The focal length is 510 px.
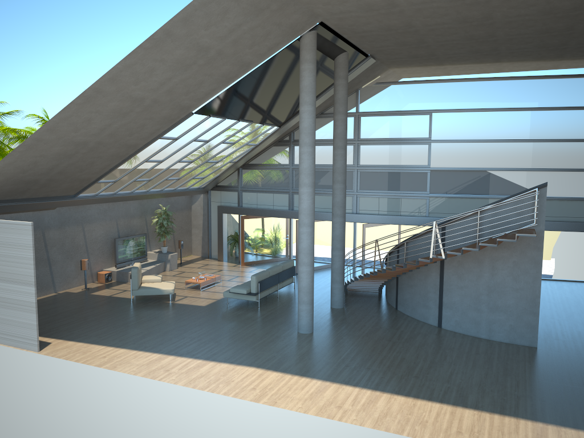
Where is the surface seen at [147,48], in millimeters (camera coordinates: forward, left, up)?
(8973, 2565, 3030)

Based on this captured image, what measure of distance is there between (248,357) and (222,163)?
9301 millimetres

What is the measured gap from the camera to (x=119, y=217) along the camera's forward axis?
17879 mm

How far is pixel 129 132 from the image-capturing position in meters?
12.1

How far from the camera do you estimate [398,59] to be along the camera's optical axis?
49.5ft

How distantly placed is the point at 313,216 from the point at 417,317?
13.1 feet

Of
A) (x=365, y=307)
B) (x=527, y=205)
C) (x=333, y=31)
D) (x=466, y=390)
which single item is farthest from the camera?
(x=365, y=307)

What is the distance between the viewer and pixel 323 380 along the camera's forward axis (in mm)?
9375

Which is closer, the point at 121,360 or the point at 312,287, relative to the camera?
the point at 121,360

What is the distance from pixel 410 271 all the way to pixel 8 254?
937cm

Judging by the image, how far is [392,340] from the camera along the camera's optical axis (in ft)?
37.8

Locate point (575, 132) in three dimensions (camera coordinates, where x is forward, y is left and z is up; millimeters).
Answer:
(15424, -8636, 2652)

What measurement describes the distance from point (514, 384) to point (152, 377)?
6.68 meters

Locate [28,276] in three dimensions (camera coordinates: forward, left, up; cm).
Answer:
(1057, 551, -120)

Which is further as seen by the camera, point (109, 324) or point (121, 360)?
point (109, 324)

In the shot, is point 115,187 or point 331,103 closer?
point 115,187

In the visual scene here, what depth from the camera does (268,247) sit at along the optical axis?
20.4 meters

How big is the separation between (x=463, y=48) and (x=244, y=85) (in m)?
6.09

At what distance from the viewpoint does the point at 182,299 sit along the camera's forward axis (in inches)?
585

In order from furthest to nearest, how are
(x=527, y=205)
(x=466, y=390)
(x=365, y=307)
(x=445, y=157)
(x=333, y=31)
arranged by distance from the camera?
(x=445, y=157) → (x=365, y=307) → (x=333, y=31) → (x=527, y=205) → (x=466, y=390)

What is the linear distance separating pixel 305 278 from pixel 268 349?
1.90 metres

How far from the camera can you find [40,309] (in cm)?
1373

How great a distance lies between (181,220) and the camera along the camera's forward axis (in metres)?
21.2
